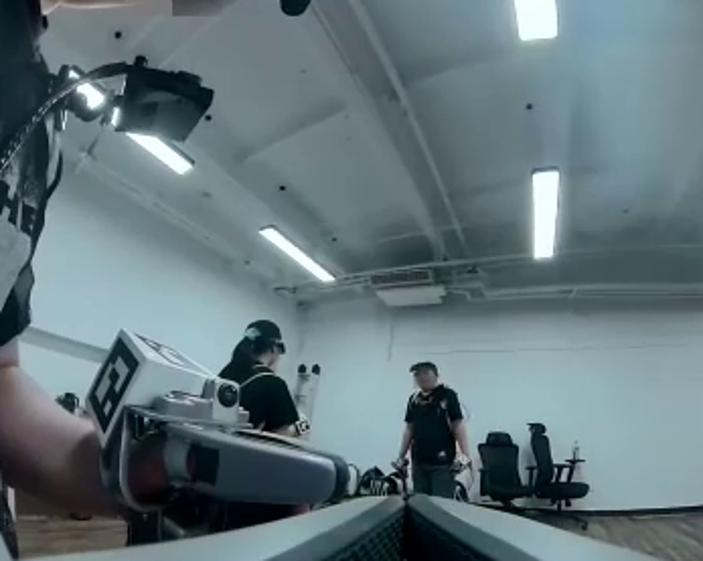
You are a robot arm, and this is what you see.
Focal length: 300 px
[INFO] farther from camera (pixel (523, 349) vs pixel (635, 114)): Pixel (523, 349)
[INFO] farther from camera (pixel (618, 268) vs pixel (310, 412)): Pixel (310, 412)
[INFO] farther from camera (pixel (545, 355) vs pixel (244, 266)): Pixel (244, 266)
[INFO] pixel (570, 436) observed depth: 2.80 m
